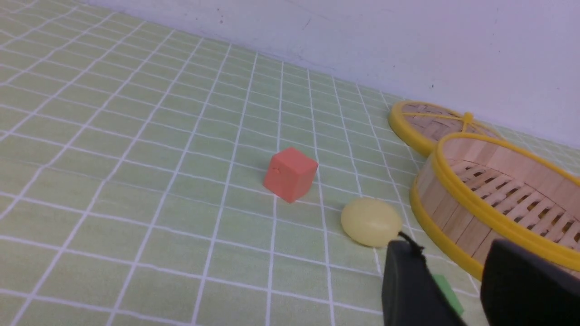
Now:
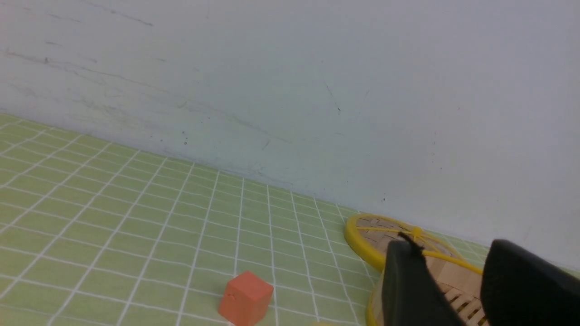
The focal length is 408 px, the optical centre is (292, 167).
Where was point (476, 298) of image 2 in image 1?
[527, 184]
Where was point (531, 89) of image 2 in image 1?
out of view
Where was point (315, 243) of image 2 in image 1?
[358, 128]
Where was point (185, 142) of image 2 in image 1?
[220, 21]
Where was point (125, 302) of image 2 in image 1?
[172, 172]
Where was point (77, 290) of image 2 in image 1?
[124, 158]
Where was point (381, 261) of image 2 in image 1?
[428, 147]
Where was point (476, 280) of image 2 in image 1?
[529, 166]
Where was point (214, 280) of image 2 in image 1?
[257, 156]
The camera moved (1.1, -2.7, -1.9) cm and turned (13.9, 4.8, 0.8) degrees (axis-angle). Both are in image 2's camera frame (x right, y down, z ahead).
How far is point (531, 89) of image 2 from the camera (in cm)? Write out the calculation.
Match in image 1: out of view, so can't triangulate
Estimated depth ≈ 76.7 cm
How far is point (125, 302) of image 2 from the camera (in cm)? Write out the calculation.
Match in image 1: (172, 172)
Lens distortion: small
Without the rotation = (172, 172) rotated by (-13.9, -4.8, -0.8) degrees = (130, 277)
Disparity in y = 277 − 302 = -25 px
Pixels from centre = 277 − 167 = 110 px
Depth = (focal length × move down − pixels from centre × move ahead) / disparity = (408 × (-2.7) − 110 × (-1.9)) / (-25) = (-1101.6 − (-209)) / (-25) = -892.6 / (-25) = 35.7 cm
